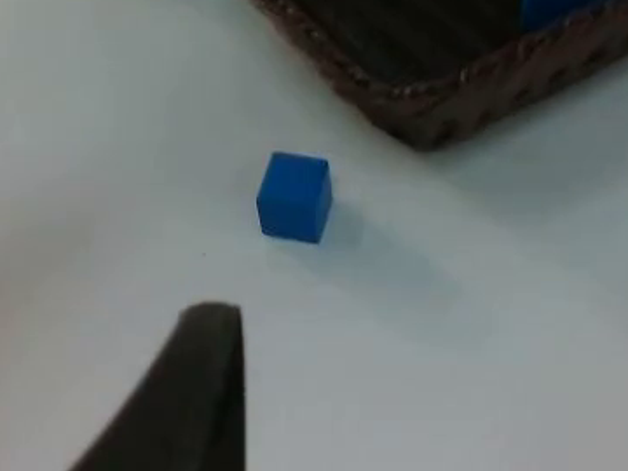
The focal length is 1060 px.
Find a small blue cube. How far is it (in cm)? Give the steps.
Position in the image: (295, 196)
Endpoints: (288, 237), (301, 156)
Apparent size = √((301 − 288)² + (237 − 156)²) = 82 px
True size ≈ 3.9 cm
Distance = focal length × true size / apparent size = 1060 × 3.9 / 82 = 50.4 cm
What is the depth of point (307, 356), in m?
0.462
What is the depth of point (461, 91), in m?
0.470
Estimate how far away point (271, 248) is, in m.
0.503
